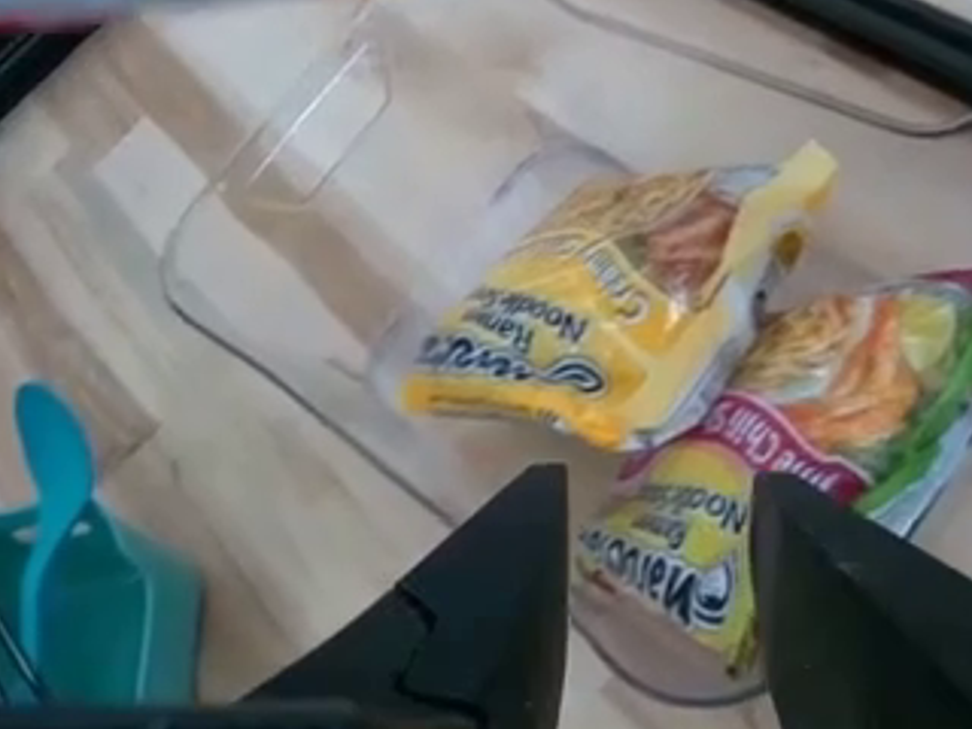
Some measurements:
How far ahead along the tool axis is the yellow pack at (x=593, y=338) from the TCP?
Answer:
Still 17.7 cm.
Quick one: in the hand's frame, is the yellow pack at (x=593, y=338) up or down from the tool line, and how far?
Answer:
Move 4.6 cm down.
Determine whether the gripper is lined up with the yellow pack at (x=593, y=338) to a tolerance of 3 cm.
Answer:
no
